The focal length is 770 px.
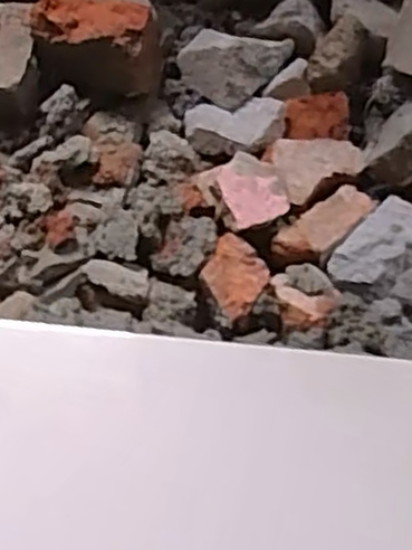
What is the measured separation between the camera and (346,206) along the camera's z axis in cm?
53.5

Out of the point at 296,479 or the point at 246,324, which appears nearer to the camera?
the point at 296,479

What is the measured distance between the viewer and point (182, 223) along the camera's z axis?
1.669 ft

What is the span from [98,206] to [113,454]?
0.588ft

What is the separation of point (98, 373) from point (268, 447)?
0.10 meters

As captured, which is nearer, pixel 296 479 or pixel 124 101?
pixel 296 479

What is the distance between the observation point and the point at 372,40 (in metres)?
0.57

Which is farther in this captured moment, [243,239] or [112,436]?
[243,239]

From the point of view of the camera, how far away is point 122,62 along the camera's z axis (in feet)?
1.79

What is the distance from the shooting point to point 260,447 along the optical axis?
42.8 centimetres

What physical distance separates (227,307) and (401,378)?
116 millimetres

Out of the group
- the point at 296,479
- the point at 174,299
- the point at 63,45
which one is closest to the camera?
the point at 296,479

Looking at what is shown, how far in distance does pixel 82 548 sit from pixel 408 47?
37.4 centimetres

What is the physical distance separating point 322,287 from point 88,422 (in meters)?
0.17

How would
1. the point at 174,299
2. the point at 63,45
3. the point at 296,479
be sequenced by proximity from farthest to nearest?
the point at 63,45, the point at 174,299, the point at 296,479

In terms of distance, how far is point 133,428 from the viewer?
0.43 metres

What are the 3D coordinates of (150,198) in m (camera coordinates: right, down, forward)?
(-0.037, -0.051, 0.509)

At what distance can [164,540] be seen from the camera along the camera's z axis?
0.42m

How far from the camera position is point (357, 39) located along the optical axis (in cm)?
55.8

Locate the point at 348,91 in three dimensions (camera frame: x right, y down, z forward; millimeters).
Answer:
(108, -139, 569)

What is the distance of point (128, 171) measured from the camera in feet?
1.79

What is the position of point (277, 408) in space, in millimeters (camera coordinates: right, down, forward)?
(39, 70, 429)

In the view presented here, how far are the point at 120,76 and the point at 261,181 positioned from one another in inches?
5.33
